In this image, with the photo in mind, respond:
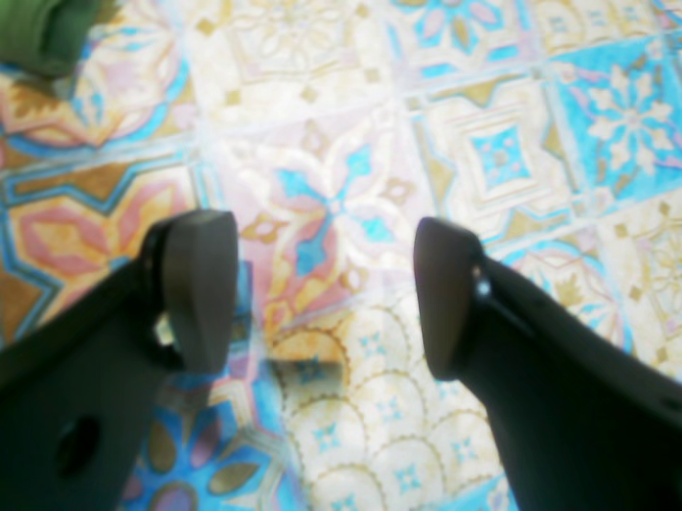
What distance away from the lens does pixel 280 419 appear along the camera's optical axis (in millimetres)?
152

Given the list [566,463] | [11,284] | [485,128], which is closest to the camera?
[566,463]

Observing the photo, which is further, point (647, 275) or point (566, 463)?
point (647, 275)

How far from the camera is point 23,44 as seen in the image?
12.3 centimetres

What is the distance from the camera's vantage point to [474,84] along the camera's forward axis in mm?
196

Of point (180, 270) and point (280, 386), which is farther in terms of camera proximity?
point (280, 386)

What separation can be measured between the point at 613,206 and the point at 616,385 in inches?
7.64

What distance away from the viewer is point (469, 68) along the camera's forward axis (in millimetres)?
197

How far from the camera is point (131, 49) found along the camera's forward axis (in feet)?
0.498

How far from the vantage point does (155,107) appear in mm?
152

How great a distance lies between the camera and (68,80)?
14.3 centimetres

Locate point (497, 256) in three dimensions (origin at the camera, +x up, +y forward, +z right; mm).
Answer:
(-1, 188, 73)

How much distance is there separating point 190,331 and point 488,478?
158mm

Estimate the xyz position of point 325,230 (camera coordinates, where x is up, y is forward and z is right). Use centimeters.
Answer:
(1.1, 16.6, -0.7)

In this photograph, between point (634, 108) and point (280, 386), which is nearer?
point (280, 386)

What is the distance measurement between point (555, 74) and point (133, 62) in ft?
0.678

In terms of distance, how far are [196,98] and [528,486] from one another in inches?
6.51

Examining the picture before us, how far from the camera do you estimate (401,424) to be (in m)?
0.166

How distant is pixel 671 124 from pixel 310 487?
0.896 ft

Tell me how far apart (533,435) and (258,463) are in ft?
0.371

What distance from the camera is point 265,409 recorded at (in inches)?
5.95

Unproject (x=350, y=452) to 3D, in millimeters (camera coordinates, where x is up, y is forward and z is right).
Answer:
(-80, 159, 4)

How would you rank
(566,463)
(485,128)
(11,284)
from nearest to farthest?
(566,463), (11,284), (485,128)
